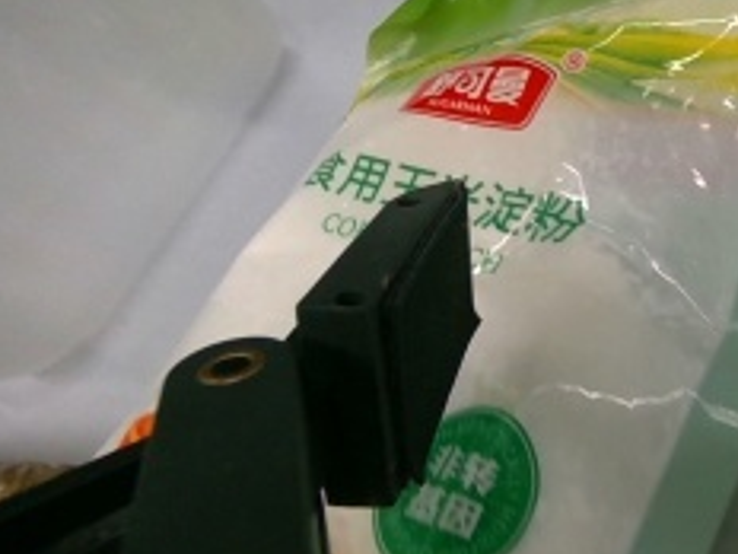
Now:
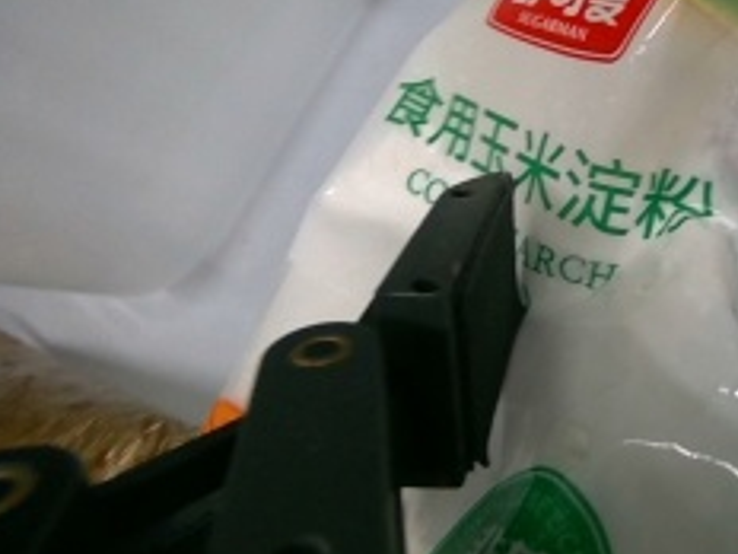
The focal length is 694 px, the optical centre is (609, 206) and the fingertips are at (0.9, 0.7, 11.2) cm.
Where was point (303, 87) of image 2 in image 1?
[188, 187]
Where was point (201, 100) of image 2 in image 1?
[98, 197]
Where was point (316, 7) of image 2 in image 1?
[201, 125]
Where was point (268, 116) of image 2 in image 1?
[155, 212]
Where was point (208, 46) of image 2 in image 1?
[109, 151]
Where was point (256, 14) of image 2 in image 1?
[153, 126]
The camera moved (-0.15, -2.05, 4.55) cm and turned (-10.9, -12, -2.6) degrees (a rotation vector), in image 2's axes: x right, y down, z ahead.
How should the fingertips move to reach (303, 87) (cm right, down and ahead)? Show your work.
Same point in image 1: (188, 187)
Lens distortion: small
Without the rotation = (188, 187) rotated by (10.9, 12, 2.6) degrees = (363, 46)
Disparity in x = 363 − 303 = 60 px
Pixels from centre = 363 − 609 = -246 px
Depth = (focal length × move right − pixels from centre × move ahead) / disparity = (694 × (-0.15) − (-246) × 4.55) / 60 = (-104.1 − (-1119.3)) / 60 = 1015.2 / 60 = 16.9 cm
Right of the camera = (x − centre x) × depth / focal length = (303 − 609) × 16.9 / 694 = -7.5 cm
Down from the camera = (y − centre y) × depth / focal length = (87 − 206) × 16.9 / 694 = -2.9 cm
From the fingertips = (right, down, depth) − fingertips = (-7.5, -2.9, 16.9) − (0.9, 0.7, 11.2) = (-8.4, -3.6, 5.7) cm
If I closed now, would that point be between the fingertips? no
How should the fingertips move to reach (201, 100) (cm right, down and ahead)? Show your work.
Same point in image 1: (98, 197)
Lens distortion: small
Without the rotation = (98, 197) rotated by (10.9, 12, 2.6) degrees = (290, 54)
Disparity in x = 290 − 201 = 89 px
Pixels from centre = 290 − 609 = -319 px
Depth = (focal length × move right − pixels from centre × move ahead) / disparity = (694 × (-0.15) − (-319) × 4.55) / 89 = (-104.1 − (-1451.45)) / 89 = 1347.35 / 89 = 15.1 cm
Right of the camera = (x − centre x) × depth / focal length = (201 − 609) × 15.1 / 694 = -8.9 cm
Down from the camera = (y − centre y) × depth / focal length = (100 − 206) × 15.1 / 694 = -2.3 cm
From the fingertips = (right, down, depth) − fingertips = (-8.9, -2.3, 15.1) − (0.9, 0.7, 11.2) = (-9.8, -3.0, 3.9) cm
If I closed now, would that point be between the fingertips? no
